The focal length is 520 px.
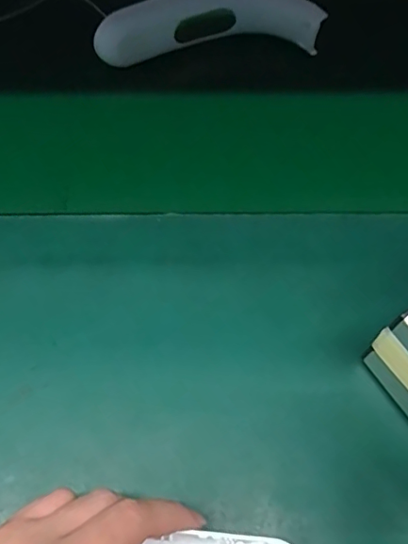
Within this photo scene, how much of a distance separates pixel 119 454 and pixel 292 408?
11.4cm

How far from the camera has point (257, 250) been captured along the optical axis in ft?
1.299

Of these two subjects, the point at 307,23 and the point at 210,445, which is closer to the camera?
the point at 210,445

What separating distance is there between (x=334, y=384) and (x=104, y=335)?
0.159 m

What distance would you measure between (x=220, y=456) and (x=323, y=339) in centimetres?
10.5

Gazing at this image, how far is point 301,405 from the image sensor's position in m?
0.337

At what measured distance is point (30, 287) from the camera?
37.8cm

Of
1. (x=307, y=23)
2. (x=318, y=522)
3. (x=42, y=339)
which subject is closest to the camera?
(x=318, y=522)

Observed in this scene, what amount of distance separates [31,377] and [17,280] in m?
0.076

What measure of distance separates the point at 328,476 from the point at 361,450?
27mm

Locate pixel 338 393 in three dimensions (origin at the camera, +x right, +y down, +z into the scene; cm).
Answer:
(8.7, 7.9, 34.0)

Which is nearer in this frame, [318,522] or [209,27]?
[318,522]

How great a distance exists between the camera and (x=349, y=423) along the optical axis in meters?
0.334

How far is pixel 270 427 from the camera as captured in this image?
332mm

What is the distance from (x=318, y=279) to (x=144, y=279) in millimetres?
128

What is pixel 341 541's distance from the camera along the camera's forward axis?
0.312 meters

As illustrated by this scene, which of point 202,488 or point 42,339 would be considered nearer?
point 202,488

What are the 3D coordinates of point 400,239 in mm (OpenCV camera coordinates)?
(150, -25, 403)

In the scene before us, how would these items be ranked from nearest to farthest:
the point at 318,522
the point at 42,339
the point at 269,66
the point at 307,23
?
1. the point at 318,522
2. the point at 42,339
3. the point at 307,23
4. the point at 269,66

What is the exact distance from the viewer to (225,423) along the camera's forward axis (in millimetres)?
333

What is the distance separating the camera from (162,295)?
375mm

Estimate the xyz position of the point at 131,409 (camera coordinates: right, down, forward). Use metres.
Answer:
(-0.047, 0.089, 0.335)

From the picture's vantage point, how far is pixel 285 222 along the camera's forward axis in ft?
1.365
